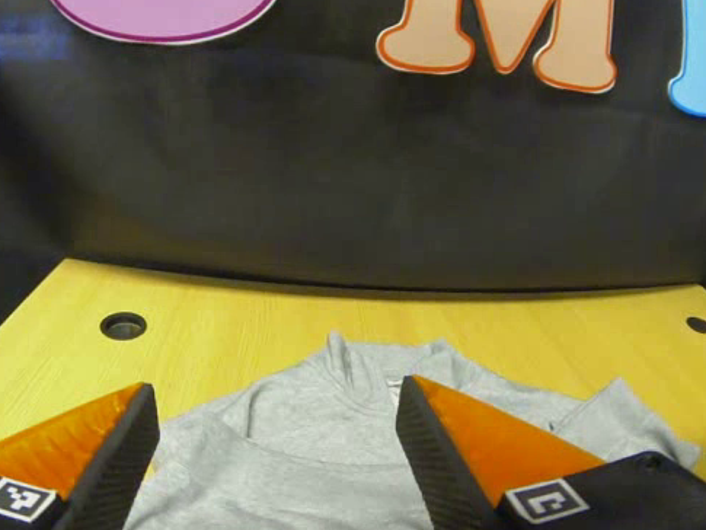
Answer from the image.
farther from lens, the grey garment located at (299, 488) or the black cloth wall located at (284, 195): The black cloth wall.
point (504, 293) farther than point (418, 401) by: 20.9 in.
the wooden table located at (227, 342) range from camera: 19.3 in.
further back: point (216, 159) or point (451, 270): Point (451, 270).
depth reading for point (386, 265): 22.6 in.
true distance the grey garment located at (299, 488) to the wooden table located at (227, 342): 8.9 in.
